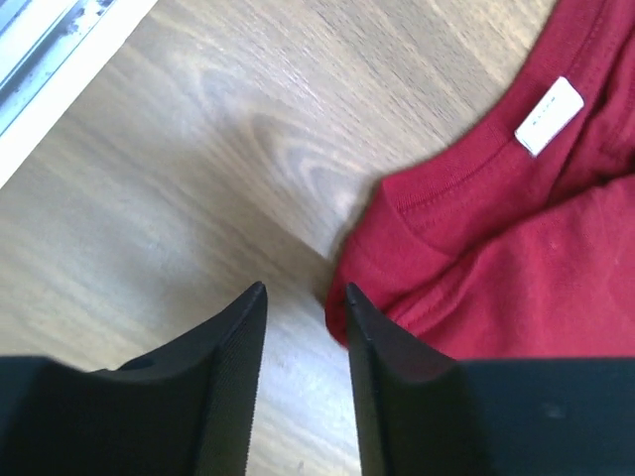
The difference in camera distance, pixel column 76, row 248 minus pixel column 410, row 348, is 0.054m.
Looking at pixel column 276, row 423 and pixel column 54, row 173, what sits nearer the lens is pixel column 54, row 173.
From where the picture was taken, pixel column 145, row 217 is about 0.141m away.
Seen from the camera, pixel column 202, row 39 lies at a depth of 0.132m.
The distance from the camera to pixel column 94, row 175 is 0.134m.
